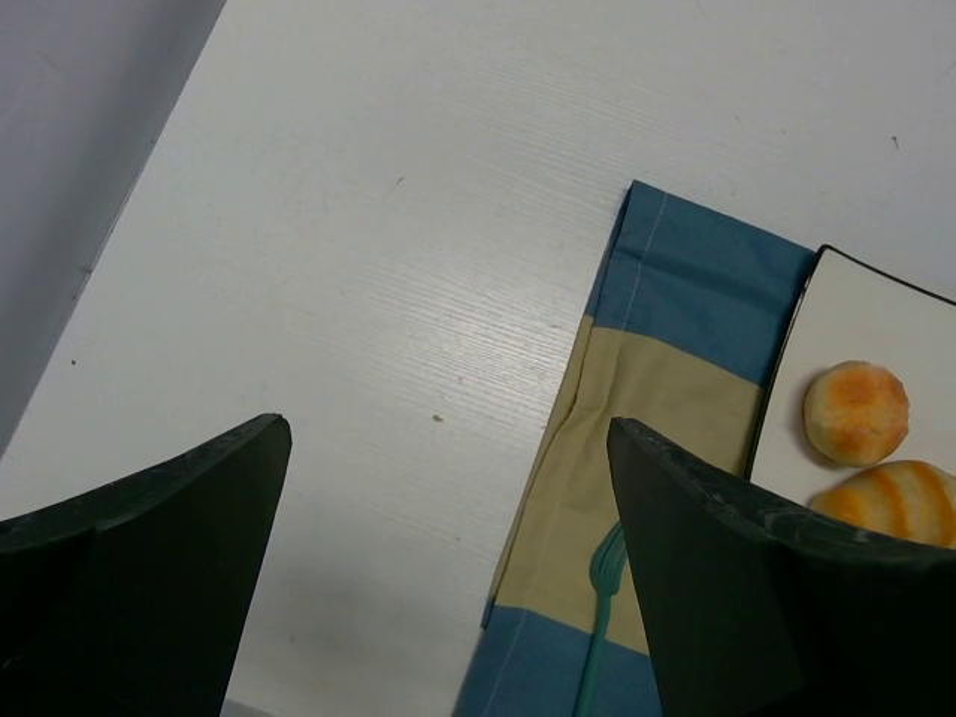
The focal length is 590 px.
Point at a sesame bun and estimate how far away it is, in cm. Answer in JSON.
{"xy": [855, 404], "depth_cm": 36.7}
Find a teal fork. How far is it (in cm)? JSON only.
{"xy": [608, 559], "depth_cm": 38.2}
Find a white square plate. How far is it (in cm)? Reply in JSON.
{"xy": [858, 314], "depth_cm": 40.7}
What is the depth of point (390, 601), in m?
0.376
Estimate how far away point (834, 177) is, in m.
0.439
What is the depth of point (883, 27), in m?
0.461
